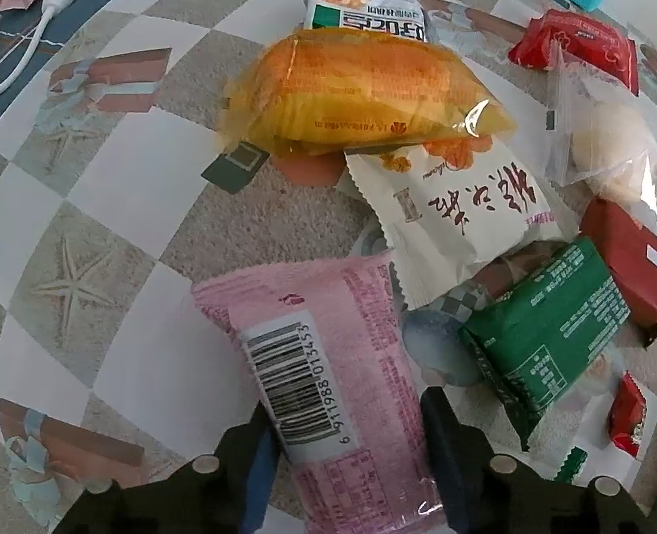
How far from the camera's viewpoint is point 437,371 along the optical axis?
13.3 centimetres

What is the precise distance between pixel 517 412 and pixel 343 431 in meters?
0.07

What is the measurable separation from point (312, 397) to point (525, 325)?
0.08 meters

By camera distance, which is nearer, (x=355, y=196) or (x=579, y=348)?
(x=579, y=348)

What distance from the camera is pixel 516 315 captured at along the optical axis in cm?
11.5

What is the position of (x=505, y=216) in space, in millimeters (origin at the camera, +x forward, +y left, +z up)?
(132, -70, 21)

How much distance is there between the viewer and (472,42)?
0.18 m

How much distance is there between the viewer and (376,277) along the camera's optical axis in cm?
10.6

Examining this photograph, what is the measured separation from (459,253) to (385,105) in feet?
0.20

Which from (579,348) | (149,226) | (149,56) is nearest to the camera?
(579,348)

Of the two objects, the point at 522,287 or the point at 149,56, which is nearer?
the point at 522,287

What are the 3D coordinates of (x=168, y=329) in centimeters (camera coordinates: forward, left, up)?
(13.0, 6.2, -2.3)

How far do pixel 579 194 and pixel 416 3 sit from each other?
13.4 centimetres

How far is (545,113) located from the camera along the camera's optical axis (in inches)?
6.84

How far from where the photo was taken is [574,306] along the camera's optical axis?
0.12m

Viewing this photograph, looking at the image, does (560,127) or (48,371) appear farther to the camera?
(560,127)

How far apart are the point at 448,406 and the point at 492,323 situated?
0.04m

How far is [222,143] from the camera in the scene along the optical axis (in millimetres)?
152

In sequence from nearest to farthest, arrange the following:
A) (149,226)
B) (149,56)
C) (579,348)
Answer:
1. (579,348)
2. (149,226)
3. (149,56)

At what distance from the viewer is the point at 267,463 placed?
0.08 meters

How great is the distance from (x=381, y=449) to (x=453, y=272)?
0.229 ft

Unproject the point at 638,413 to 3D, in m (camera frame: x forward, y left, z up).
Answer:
(0.117, -0.149, -0.067)

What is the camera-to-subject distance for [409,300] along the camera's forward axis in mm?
127
